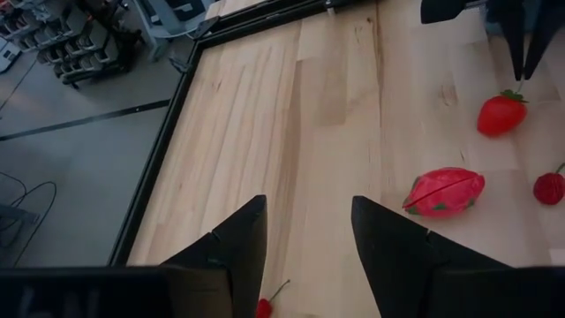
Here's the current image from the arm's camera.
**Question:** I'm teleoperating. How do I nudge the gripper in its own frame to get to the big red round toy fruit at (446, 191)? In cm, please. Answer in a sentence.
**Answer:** In the end effector's own frame, reaching the big red round toy fruit at (446, 191) takes a move of 14.1 centimeters to the right, 6.1 centimeters down and 14.5 centimeters forward.

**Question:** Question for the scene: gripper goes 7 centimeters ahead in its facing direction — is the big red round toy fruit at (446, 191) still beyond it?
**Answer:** Yes.

